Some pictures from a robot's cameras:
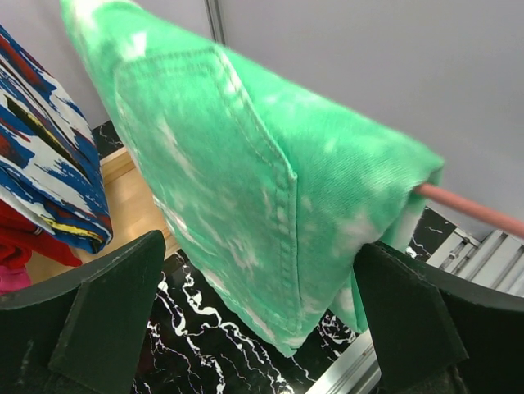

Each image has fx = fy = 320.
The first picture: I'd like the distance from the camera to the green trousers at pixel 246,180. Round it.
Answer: 13 cm
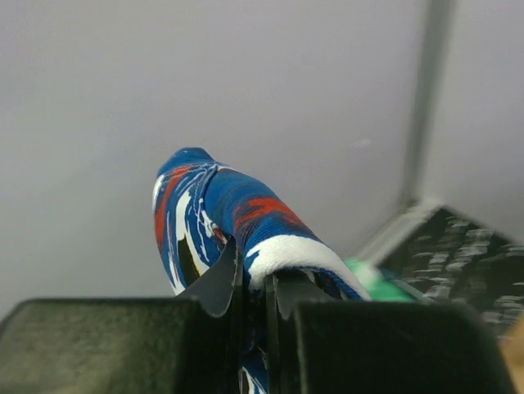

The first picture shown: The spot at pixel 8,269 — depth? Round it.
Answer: 37 cm
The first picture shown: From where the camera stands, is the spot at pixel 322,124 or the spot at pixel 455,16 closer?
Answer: The spot at pixel 322,124
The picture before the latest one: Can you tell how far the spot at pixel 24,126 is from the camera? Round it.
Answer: 33 cm
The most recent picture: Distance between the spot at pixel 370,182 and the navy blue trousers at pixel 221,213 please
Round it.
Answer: 62 cm
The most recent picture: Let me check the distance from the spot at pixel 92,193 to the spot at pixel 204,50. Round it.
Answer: 20 cm
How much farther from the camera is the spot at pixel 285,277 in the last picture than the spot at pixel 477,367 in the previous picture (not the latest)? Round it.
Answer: 3 cm
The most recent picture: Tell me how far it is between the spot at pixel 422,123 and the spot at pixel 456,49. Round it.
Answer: 16 cm
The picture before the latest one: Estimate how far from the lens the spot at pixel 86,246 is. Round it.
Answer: 39 cm
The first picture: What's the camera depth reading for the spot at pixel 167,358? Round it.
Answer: 45 cm
